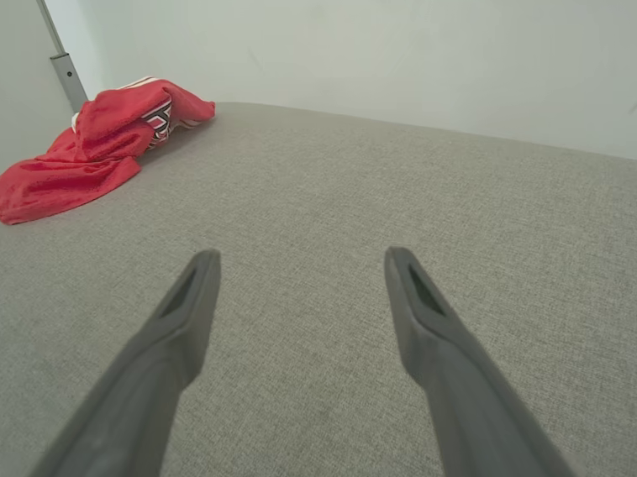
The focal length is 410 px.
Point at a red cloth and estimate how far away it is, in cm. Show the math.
Pixel: (128, 118)
Edge pixels: (0, 220), (179, 87)
Apparent size = sqrt((179 - 0)**2 + (220 - 87)**2) = 223 px
Physical size ~ 21.7 cm
Depth = focal length * physical size / apparent size = 410 * 21.7 / 223 = 39.9 cm
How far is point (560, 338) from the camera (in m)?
0.20
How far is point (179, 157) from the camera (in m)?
0.43
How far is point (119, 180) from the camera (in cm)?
40.0
